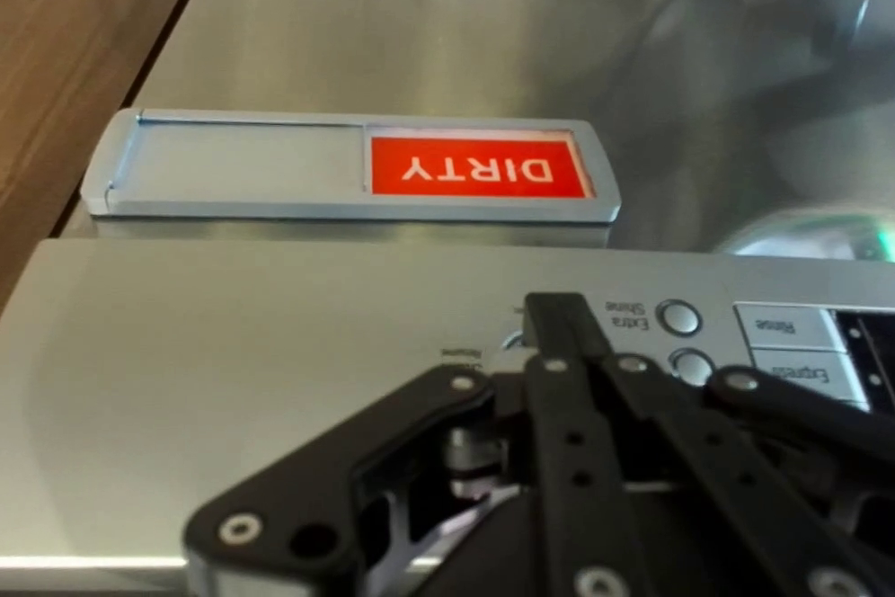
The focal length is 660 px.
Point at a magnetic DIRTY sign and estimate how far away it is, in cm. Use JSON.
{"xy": [212, 165], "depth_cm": 22.4}
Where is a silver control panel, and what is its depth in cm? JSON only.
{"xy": [194, 380], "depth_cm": 16.9}
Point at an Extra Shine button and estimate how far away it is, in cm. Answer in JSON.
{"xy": [677, 318], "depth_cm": 18.8}
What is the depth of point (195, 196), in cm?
21.2
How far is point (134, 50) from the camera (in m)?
0.306
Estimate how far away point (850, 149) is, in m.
0.285
